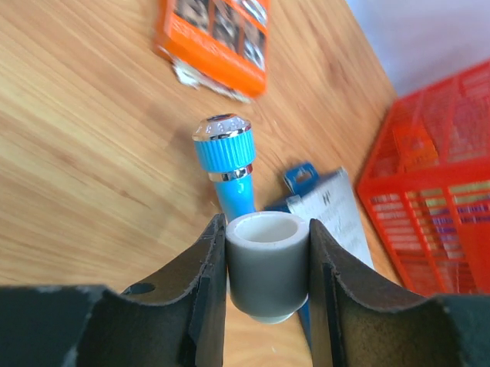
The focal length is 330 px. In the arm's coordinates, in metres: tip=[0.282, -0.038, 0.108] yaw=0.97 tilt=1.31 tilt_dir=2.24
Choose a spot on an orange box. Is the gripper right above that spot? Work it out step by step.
Orange box: at (212, 28)
Where the gripper would land: (271, 224)
Gap right in the image ≈ 0.015 m (as if seen from straight overhead; perspective puts the point's pixel left of the landing spot)
Gap up in the image ≈ 0.159 m
Image right, in the arm's axes = (cos(yaw), sin(yaw)) = (cos(0.97), sin(0.97)) = (0.565, 0.825)
Image up, in the arm's axes = (-sin(yaw), cos(yaw)) = (-0.825, 0.565)
Move = gap right × image right + gap up × image up = 0.015 × (0.565, 0.825) + 0.159 × (-0.825, 0.565) = (-0.123, 0.102) m
Target = tip + move = (0.282, -0.038) + (-0.123, 0.102) = (0.159, 0.064) m
Distance to move = √((-0.123)² + 0.102²) = 0.160 m
Lined up (within 0.02 m)? 0.160 ≥ 0.02, so no
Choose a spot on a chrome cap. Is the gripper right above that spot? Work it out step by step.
Chrome cap: at (223, 126)
Where the gripper would land: (271, 224)
Gap right in the image ≈ 0.006 m (as if seen from straight overhead; perspective puts the point's pixel left of the landing spot)
Gap up in the image ≈ 0.064 m
Image right, in the arm's axes = (cos(yaw), sin(yaw)) = (cos(0.97), sin(0.97)) = (0.565, 0.825)
Image up, in the arm's axes = (-sin(yaw), cos(yaw)) = (-0.825, 0.565)
Move = gap right × image right + gap up × image up = 0.006 × (0.565, 0.825) + 0.064 × (-0.825, 0.565) = (-0.049, 0.041) m
Target = tip + move = (0.282, -0.038) + (-0.049, 0.041) = (0.233, 0.003) m
Distance to move = √((-0.049)² + 0.041²) = 0.064 m
Lined up (within 0.02 m)? 0.064 ≥ 0.02, so no
